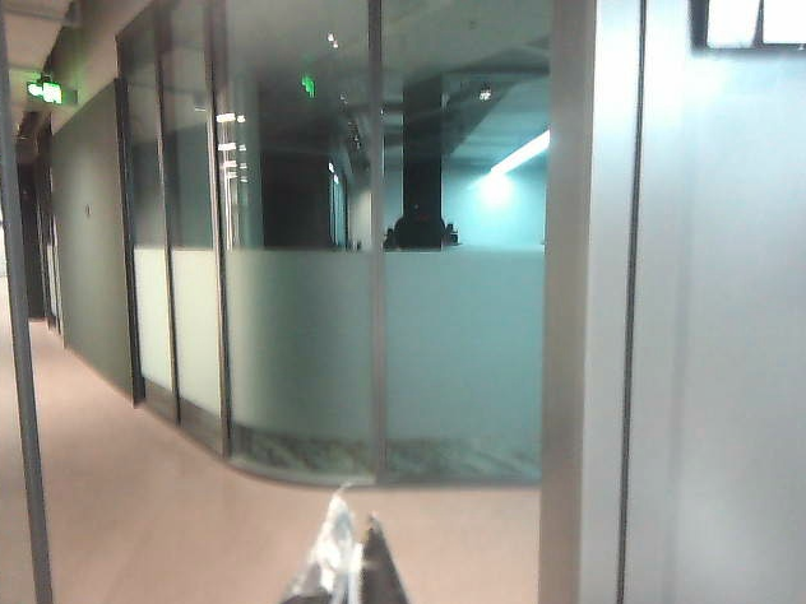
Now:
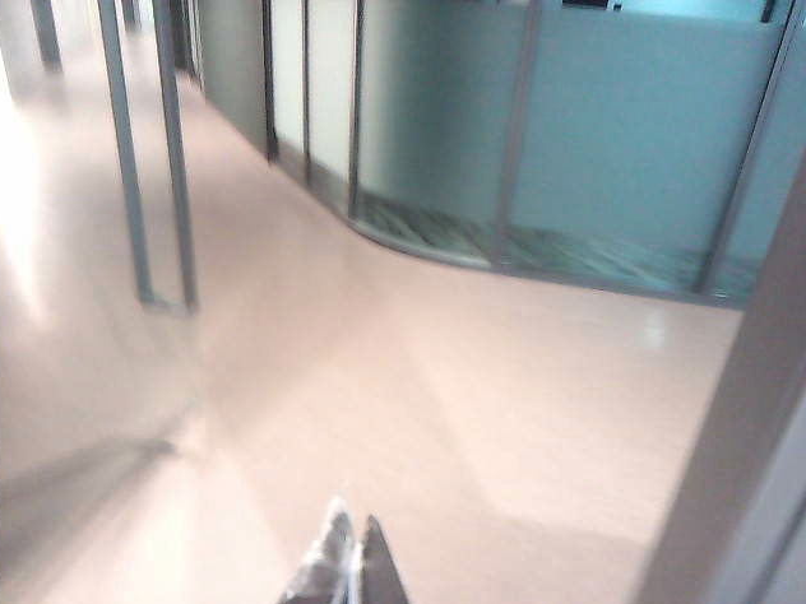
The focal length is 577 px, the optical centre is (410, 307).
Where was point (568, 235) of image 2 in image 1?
[443, 439]
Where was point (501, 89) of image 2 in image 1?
[360, 319]
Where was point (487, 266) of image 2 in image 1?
[373, 483]
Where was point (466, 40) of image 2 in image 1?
[322, 281]
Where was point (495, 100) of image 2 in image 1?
[356, 328]
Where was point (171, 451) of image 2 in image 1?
out of view
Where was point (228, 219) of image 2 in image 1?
[91, 478]
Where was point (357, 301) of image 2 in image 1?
[240, 550]
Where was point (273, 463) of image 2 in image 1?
out of view
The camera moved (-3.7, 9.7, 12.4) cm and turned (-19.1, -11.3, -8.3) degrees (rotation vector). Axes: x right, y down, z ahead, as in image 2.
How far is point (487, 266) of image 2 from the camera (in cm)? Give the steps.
Same point in image 1: (373, 483)
Lens distortion: small
With the camera's turn undone = (373, 483) rotated by (19.1, 11.3, 8.3) degrees = (477, 287)
Disparity in y = 287 - 266 = 21 px
Pixels from centre = 287 - 307 = -20 px
Depth = (focal length * move down - pixels from centre * move ahead) / disparity = (577 * 9.7 - (-20) * 12.4) / 21 = (5596.9 - (-248)) / 21 = 5844.9 / 21 = 278.3 cm
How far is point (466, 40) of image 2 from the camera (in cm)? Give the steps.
Same point in image 1: (322, 281)
Lens distortion: small
With the camera's turn undone = (322, 281) rotated by (19.1, 11.3, 8.3) degrees = (455, 74)
Disparity in y = 74 - 40 = 34 px
Pixels from centre = 74 - 307 = -233 px
Depth = (focal length * move down - pixels from centre * move ahead) / disparity = (577 * 9.7 - (-233) * 12.4) / 34 = (5596.9 - (-2889.2)) / 34 = 8486.1 / 34 = 249.6 cm
